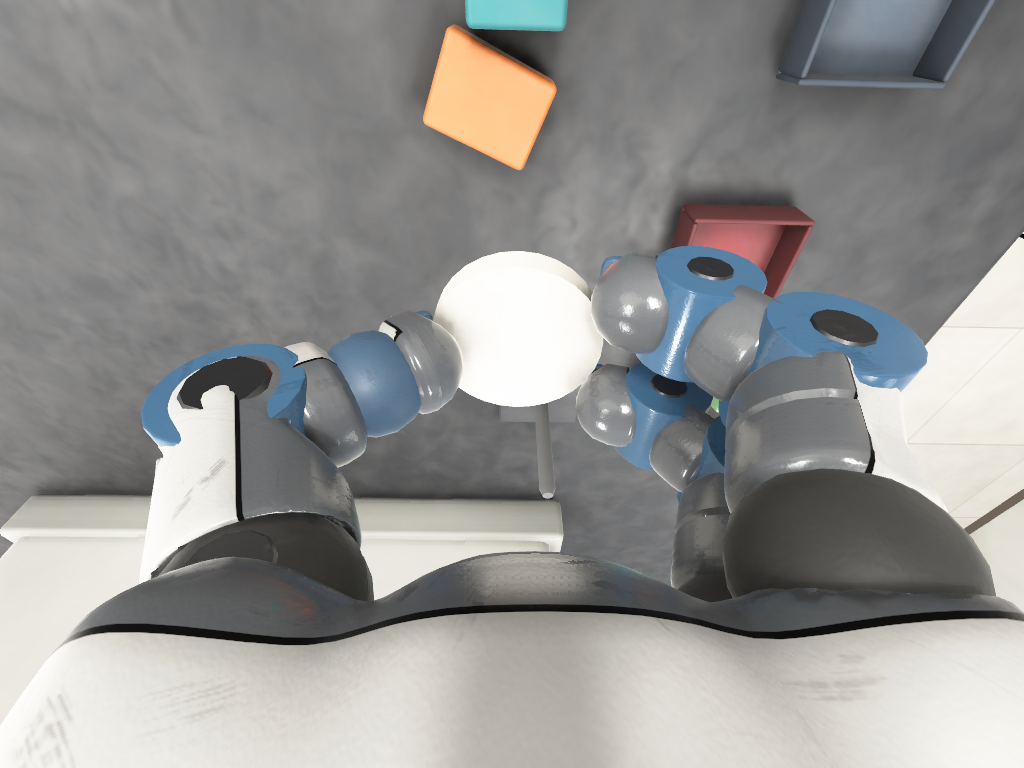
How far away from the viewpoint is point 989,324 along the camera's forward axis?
1.40 m

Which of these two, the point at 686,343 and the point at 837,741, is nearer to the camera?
the point at 837,741

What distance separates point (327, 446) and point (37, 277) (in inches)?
22.04

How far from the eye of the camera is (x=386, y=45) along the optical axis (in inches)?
11.65

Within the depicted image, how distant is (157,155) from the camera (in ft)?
1.12

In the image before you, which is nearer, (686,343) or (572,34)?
(686,343)

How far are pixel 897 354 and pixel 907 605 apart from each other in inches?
1.71

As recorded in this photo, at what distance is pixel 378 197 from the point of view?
1.199 feet

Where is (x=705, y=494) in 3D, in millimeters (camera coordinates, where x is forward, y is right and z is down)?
(85, 39, 22)

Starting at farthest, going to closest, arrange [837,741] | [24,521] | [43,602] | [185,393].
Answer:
[24,521], [43,602], [185,393], [837,741]

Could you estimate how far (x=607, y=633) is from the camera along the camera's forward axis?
0.104ft

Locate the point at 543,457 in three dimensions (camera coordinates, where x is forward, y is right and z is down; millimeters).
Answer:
(433, 32, 75)

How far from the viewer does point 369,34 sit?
0.29m

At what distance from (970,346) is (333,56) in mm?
2070

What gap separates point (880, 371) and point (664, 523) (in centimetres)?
75.3

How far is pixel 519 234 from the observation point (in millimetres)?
388

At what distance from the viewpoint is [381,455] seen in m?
0.61

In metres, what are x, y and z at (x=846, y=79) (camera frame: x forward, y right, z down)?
(0.283, 0.224, -0.204)

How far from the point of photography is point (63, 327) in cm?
45.7

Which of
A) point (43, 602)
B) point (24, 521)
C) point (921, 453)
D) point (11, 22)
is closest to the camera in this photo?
point (11, 22)

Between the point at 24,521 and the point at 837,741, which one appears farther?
the point at 24,521

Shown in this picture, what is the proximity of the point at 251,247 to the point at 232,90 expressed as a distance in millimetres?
127

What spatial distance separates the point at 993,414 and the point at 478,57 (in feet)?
7.99
